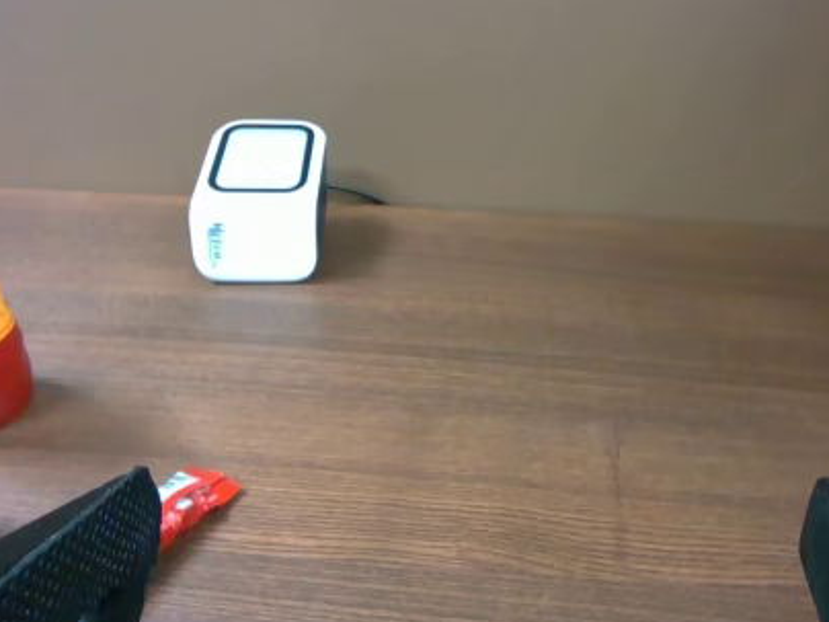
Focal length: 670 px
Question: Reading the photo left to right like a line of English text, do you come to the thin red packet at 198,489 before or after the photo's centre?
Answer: before

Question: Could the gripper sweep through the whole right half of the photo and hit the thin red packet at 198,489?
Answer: no

